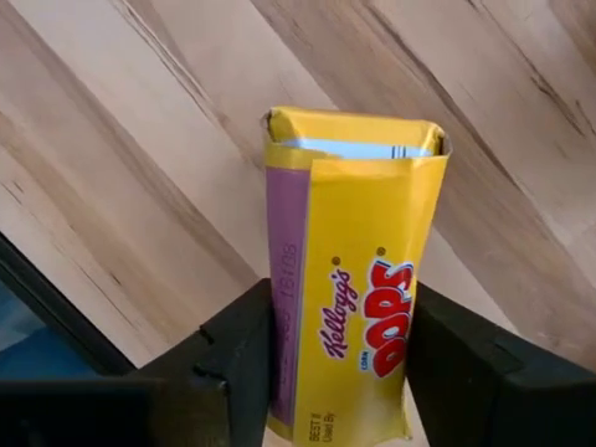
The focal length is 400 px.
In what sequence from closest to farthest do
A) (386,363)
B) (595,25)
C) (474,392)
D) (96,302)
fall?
(474,392) → (386,363) → (595,25) → (96,302)

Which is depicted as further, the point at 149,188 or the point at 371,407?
the point at 149,188

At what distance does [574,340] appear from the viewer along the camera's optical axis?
215mm

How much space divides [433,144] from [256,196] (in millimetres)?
140

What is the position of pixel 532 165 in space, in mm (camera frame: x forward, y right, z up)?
(195, 115, 28)

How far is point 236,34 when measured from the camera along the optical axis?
19.3 centimetres

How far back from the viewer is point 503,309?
0.21 metres

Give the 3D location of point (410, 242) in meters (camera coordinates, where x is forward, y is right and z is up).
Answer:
(0.078, 0.022, -0.004)

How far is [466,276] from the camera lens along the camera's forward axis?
21.1cm

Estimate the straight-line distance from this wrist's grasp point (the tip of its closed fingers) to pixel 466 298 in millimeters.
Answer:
133

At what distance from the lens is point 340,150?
0.251ft

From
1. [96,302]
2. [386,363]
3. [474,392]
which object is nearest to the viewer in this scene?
[474,392]

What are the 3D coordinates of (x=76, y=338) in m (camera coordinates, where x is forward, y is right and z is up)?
(0.239, -0.132, -0.068)

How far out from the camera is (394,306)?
8.1cm

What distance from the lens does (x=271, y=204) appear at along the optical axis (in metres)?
0.08

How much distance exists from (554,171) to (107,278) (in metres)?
0.24

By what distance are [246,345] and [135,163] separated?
169 mm

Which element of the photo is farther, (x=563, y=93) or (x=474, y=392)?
(x=563, y=93)

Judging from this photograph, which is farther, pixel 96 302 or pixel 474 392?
pixel 96 302

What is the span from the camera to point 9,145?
21.6cm

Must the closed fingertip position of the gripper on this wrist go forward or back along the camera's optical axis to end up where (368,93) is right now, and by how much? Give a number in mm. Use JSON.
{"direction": "forward", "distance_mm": 85}

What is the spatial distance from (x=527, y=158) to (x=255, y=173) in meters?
0.13

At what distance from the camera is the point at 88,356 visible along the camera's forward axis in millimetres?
241

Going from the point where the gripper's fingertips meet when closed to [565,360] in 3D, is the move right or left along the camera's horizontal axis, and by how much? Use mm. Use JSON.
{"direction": "right", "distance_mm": 29}

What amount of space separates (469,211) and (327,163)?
15.2 cm

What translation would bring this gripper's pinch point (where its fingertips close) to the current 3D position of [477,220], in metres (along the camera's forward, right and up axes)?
(0.095, 0.080, 0.020)

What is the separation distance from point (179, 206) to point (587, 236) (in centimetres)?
21.1
